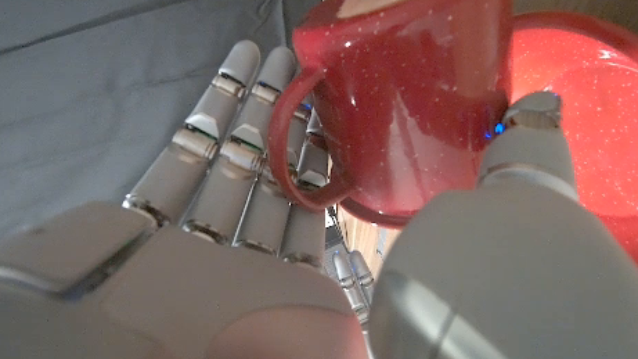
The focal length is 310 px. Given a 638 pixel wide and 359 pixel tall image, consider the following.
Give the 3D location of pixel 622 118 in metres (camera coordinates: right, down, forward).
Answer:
(0.170, -0.032, 0.190)

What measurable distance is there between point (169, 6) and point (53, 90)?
227 mm

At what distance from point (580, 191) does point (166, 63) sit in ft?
1.778

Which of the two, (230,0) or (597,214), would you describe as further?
(230,0)

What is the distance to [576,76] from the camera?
0.205 m

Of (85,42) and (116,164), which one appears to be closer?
(85,42)

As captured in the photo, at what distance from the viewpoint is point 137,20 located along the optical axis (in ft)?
1.434

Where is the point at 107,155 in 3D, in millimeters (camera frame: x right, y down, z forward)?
(-410, -42, 557)

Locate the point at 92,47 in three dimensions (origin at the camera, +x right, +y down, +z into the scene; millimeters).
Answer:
(-348, -186, 436)

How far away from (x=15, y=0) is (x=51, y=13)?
3.8 centimetres

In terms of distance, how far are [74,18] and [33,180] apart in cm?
31.1

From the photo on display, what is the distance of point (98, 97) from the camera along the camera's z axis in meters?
0.485

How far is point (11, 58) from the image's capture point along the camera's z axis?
1.329ft

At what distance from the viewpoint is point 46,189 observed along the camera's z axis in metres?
0.552

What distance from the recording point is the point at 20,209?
0.558 m

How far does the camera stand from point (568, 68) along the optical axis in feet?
0.676

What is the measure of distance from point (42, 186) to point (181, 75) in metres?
0.345

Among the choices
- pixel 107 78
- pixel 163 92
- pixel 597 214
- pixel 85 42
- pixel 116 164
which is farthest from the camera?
pixel 116 164

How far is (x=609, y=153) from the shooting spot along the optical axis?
0.202 meters

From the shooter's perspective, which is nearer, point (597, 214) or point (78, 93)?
point (597, 214)

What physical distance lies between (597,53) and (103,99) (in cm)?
60.7

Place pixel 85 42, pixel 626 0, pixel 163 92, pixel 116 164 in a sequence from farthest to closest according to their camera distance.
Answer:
pixel 116 164 → pixel 163 92 → pixel 85 42 → pixel 626 0

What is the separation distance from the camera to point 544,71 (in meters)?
0.214
